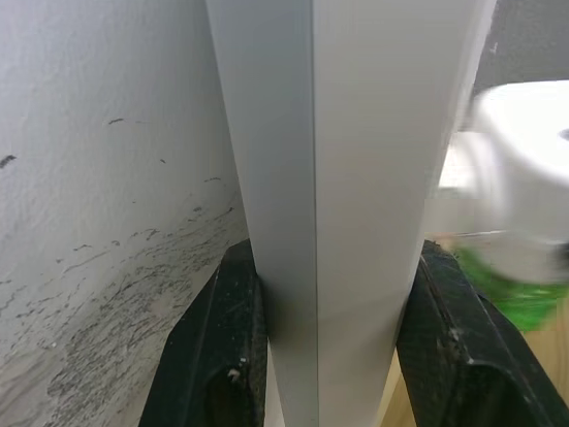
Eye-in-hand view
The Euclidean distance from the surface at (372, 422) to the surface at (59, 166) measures 4 in.
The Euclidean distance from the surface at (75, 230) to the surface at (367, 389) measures 3 in.
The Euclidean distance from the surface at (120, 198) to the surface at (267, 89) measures 2 in.
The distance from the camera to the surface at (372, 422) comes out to 4 in.
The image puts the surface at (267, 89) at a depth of 2 in.
